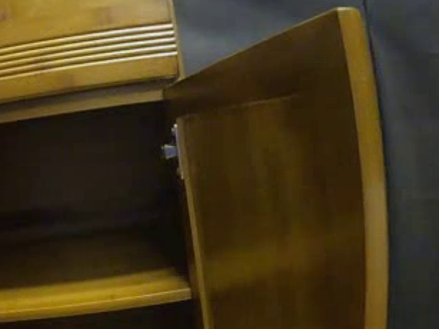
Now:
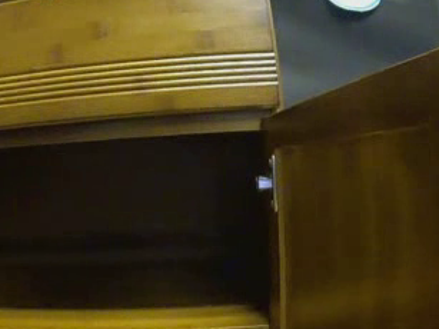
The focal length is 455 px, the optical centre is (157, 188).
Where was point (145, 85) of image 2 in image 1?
[45, 64]
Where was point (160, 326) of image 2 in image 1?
[85, 299]
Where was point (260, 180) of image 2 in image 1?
[166, 149]
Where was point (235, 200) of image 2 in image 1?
[151, 169]
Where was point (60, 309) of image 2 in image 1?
out of view
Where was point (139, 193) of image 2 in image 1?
[56, 169]
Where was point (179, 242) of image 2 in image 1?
[100, 214]
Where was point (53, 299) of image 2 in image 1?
out of view
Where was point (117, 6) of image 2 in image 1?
out of view
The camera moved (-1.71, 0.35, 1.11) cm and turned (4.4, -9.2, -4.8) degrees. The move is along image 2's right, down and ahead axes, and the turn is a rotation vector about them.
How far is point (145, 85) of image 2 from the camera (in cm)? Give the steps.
In image 1: (45, 64)
Lens distortion: too large to triangulate
Depth by eye ≈ 40.5 cm
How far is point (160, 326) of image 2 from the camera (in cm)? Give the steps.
In image 1: (85, 299)
Lens distortion: too large to triangulate
Depth by eye ≈ 43.9 cm
